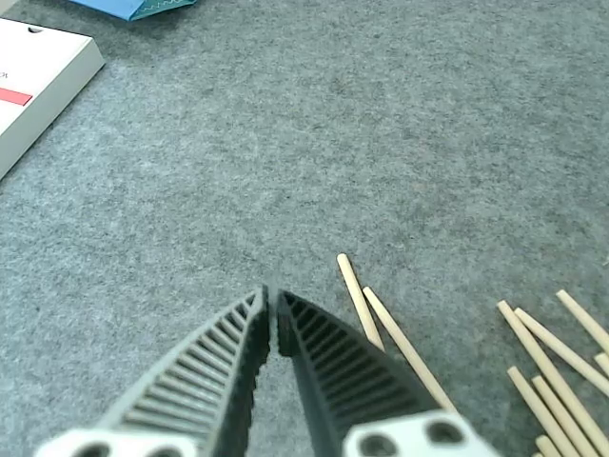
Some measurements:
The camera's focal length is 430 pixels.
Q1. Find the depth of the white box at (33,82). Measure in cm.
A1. 29.0 cm

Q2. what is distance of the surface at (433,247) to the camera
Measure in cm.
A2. 23.0 cm

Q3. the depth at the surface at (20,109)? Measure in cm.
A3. 27.8 cm

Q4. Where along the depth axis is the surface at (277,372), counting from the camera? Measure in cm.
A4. 20.2 cm

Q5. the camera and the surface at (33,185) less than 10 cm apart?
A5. no

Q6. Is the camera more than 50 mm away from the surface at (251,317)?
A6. yes

